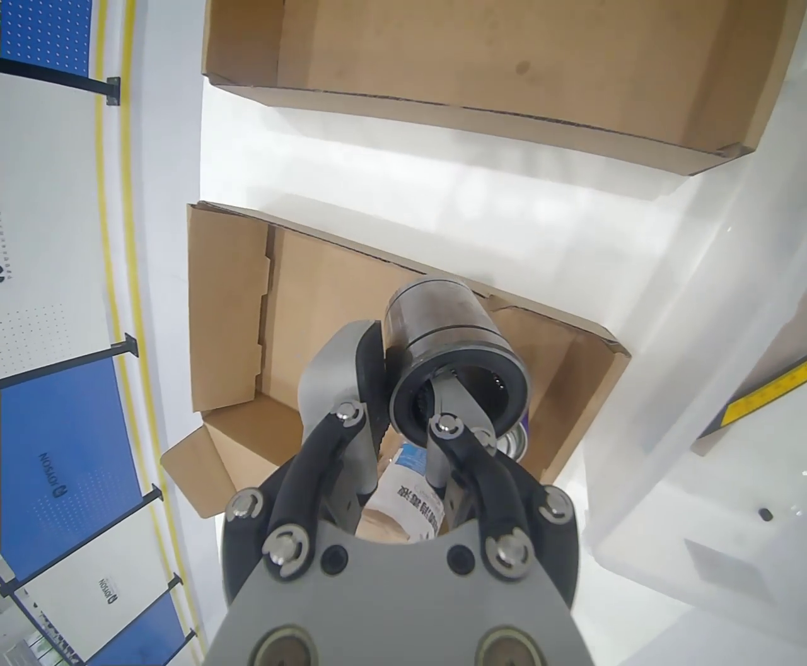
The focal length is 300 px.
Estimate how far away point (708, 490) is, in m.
0.215
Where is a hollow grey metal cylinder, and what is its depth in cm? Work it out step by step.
Position in the image: (438, 327)
Endpoints: (387, 364), (515, 354)
Size in the image = sqrt((515 - 387)^2 + (364 - 354)^2) = 128 px
Physical size ≈ 4.9 cm
Depth = focal length * physical size / size in the image = 300 * 4.9 / 128 = 11.5 cm
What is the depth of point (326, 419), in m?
0.095
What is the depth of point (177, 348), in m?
1.744
